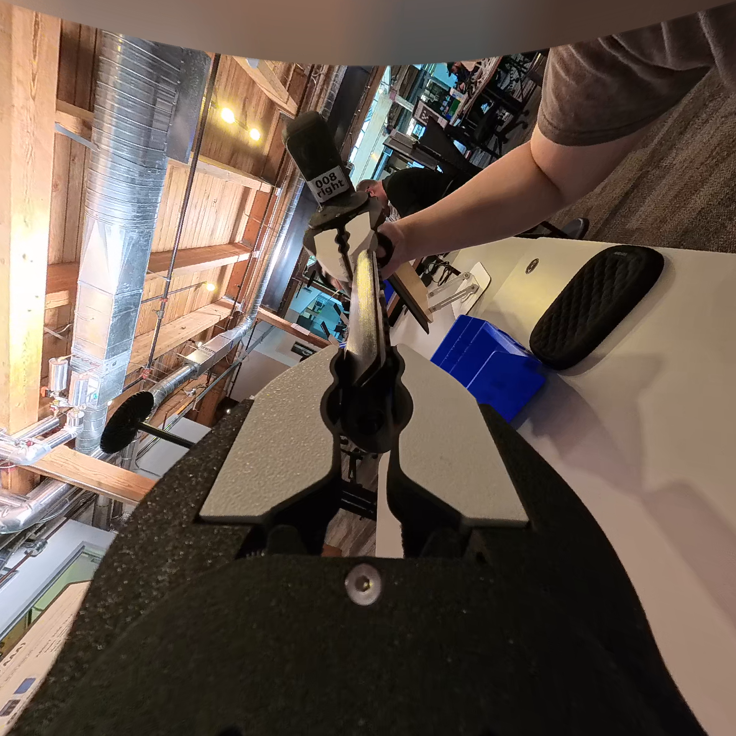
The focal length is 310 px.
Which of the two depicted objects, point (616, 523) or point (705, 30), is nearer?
point (705, 30)

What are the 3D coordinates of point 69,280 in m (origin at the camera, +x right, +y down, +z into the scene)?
(-2.520, -0.740, 2.607)

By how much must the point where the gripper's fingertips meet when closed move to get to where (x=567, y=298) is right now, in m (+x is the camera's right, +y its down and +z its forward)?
(0.306, -0.098, 0.328)

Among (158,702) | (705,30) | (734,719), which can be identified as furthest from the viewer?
(705,30)

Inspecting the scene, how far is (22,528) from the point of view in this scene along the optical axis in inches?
91.43

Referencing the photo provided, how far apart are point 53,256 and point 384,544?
143.04 inches

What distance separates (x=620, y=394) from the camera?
1.130 feet

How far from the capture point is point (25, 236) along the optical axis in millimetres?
1836

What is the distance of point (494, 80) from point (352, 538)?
5.782 meters

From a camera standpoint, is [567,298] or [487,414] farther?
[567,298]

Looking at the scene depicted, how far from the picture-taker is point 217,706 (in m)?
0.038

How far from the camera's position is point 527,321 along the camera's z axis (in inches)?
22.94

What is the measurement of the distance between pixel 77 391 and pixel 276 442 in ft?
10.781

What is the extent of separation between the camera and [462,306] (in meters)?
1.010

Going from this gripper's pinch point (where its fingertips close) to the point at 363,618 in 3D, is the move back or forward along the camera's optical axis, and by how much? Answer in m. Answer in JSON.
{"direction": "back", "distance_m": 0.099}

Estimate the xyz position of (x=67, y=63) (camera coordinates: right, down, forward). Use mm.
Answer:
(-2076, -2105, 2131)

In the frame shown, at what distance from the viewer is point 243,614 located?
0.150 feet

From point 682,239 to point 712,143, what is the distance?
0.450 metres

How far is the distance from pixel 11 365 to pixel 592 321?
3.225 metres

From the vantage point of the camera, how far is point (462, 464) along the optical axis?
2.95 inches

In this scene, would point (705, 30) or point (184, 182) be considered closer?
point (705, 30)

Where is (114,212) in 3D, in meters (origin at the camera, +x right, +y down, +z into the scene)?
(-1.676, -1.023, 2.038)

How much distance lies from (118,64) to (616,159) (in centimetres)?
259.7

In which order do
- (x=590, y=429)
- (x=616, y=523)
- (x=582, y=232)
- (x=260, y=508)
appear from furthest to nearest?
(x=582, y=232)
(x=590, y=429)
(x=616, y=523)
(x=260, y=508)

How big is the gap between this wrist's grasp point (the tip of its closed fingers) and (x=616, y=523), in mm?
314

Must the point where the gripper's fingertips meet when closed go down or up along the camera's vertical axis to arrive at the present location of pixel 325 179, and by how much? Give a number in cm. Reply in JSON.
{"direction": "up", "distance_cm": 19.6}

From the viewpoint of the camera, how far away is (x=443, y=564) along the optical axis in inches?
2.06
